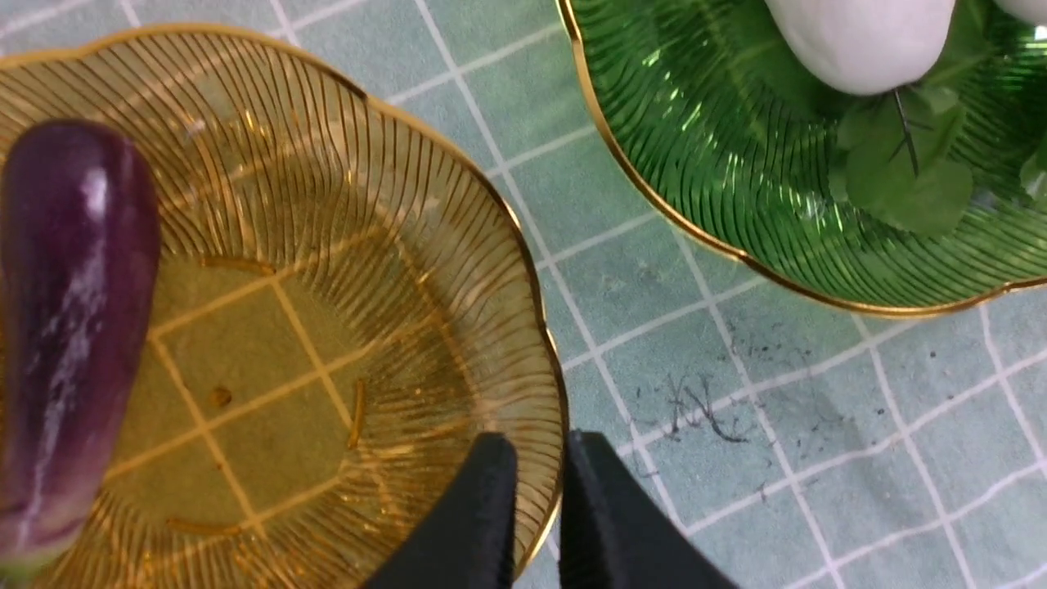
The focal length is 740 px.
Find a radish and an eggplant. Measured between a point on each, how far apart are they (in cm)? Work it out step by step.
Radish: pixel (867, 43), depth ≈ 24.1 cm
Eggplant: pixel (78, 195), depth ≈ 22.6 cm
Difference across the image ≈ 25.3 cm
Depth difference = 24.1 − 22.6 = 1.5 cm
Total distance = √(difference across the image² + depth difference²) = √(25.3² + 1.5²) = 25.3 cm
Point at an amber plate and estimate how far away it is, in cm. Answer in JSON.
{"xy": [350, 348], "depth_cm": 27.7}
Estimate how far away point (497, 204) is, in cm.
24.0
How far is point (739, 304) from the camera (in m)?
0.280
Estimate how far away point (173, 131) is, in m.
0.255
